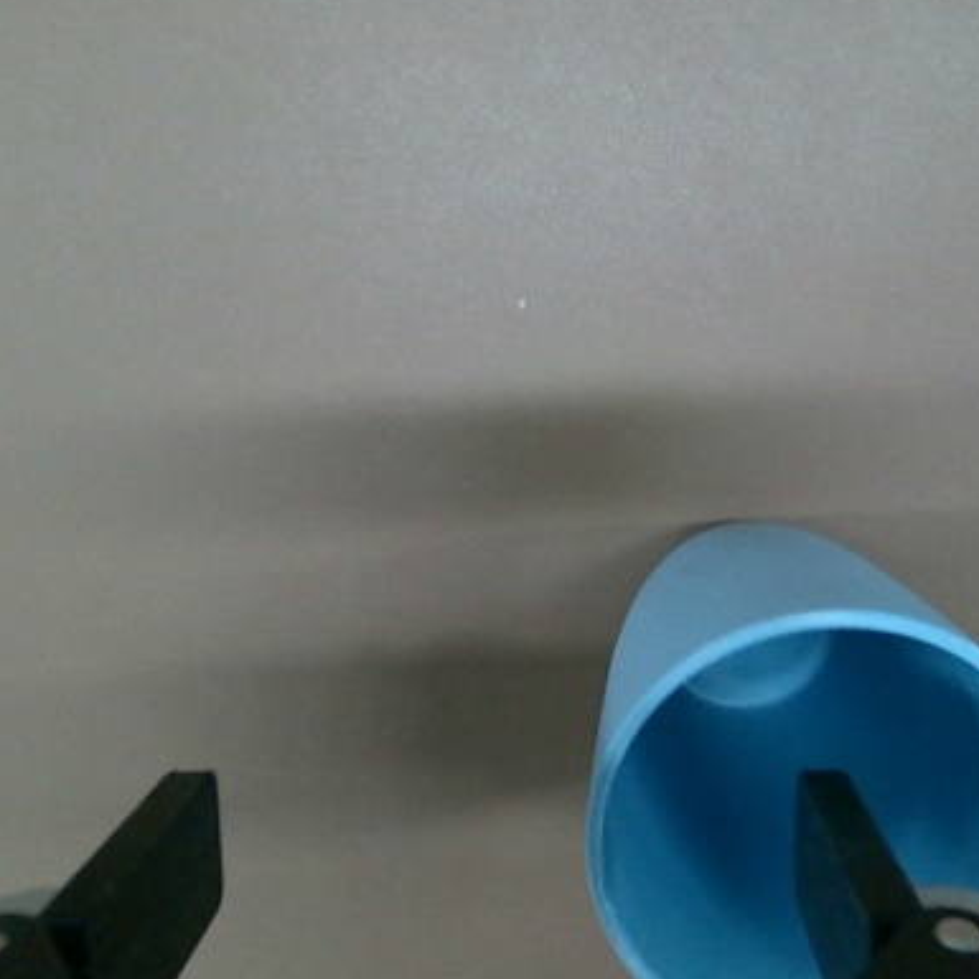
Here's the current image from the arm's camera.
**From where this photo was taken, how far away is the blue cup?**
10.3 inches, roughly.

**The blue cup: left or right of the hand?**
Right, no doubt.

